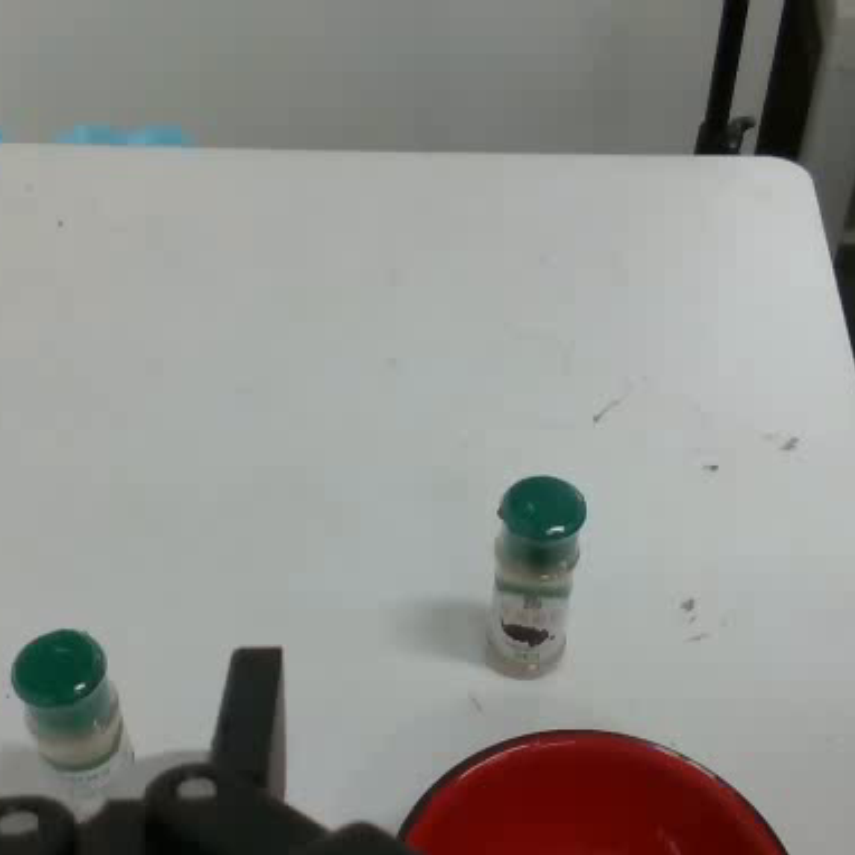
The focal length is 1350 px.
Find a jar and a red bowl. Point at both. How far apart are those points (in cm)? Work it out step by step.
Jar: at (542, 509), depth ≈ 57.0 cm
Red bowl: at (551, 811), depth ≈ 55.0 cm
Gap in the image plane ≈ 12.3 cm
Depth gap = 57.0 − 55.0 = 2.0 cm
Distance = √(gap in the image plane² + depth gap²) = √(12.3² + 2.0²) = 12.5 cm
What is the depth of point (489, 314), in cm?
81.6
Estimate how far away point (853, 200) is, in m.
1.42
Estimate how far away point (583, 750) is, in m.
0.54
